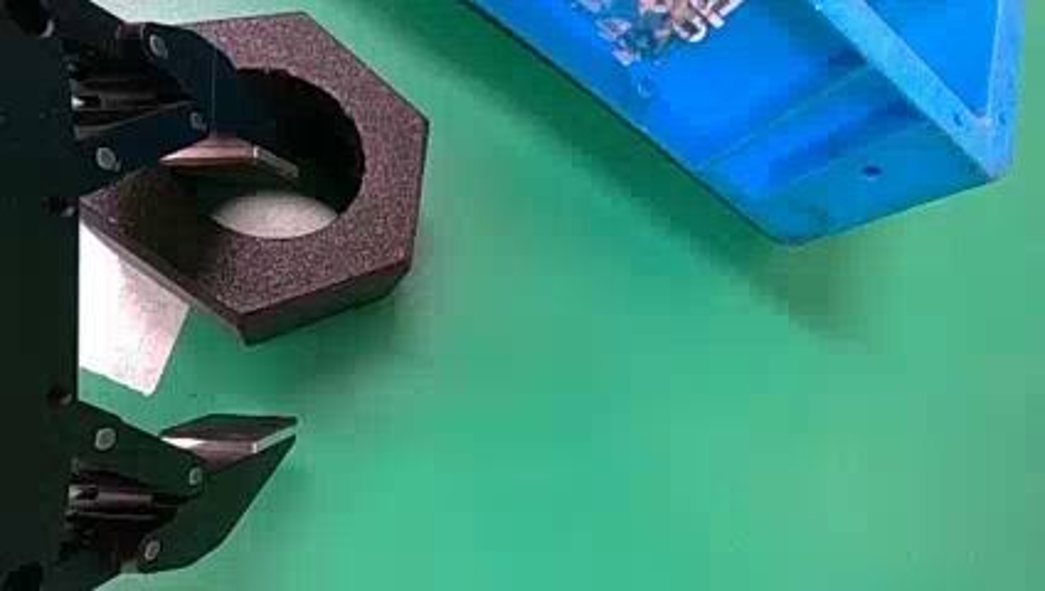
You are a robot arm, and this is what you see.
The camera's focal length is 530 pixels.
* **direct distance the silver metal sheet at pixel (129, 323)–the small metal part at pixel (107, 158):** 4.1 inches
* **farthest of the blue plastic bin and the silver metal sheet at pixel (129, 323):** the blue plastic bin
